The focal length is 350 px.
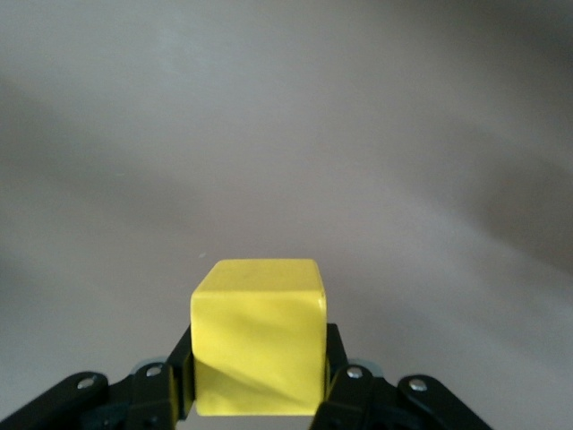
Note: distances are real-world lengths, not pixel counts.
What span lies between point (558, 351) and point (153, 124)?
531mm

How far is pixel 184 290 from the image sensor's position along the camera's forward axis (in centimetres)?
41.0

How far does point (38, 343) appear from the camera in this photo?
0.430 metres

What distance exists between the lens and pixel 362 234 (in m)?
0.390

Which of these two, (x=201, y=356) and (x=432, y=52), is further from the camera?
(x=432, y=52)

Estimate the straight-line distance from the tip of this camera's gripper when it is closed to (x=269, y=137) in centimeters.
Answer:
26.0

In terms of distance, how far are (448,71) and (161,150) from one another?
32.1 cm

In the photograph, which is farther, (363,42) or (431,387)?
(363,42)

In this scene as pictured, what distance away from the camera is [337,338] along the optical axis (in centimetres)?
13.9

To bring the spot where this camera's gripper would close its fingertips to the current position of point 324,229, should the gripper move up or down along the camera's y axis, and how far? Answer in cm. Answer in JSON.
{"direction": "up", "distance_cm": 4.5}

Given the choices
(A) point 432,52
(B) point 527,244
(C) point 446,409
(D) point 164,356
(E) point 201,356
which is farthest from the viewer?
(D) point 164,356

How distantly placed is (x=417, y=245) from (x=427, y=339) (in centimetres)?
11.4

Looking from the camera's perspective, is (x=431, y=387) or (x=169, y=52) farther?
(x=169, y=52)

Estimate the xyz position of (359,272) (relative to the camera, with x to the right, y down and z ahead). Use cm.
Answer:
(8.1, 6.5, 39.7)

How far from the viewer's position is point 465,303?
1.300ft

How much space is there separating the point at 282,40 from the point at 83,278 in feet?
1.173

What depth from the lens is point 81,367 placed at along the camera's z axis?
43.3 centimetres

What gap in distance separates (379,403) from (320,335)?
0.112 ft

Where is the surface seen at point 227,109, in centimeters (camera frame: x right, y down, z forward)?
(-6.6, -11.6, 37.7)

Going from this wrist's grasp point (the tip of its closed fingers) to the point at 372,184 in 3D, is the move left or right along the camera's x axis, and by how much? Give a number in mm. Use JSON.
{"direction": "right", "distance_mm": 103}

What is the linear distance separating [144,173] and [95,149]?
62mm

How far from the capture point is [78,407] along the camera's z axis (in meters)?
0.099

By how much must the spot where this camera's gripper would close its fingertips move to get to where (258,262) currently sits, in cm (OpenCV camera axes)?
(-0.5, -3.6, 2.0)

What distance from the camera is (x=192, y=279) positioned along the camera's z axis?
408 millimetres

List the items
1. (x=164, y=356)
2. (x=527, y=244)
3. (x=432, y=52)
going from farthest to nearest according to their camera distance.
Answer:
(x=164, y=356) → (x=527, y=244) → (x=432, y=52)

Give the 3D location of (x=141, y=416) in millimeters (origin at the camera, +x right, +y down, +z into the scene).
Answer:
(-38, 52, 89)

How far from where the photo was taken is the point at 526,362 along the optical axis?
15.87 inches
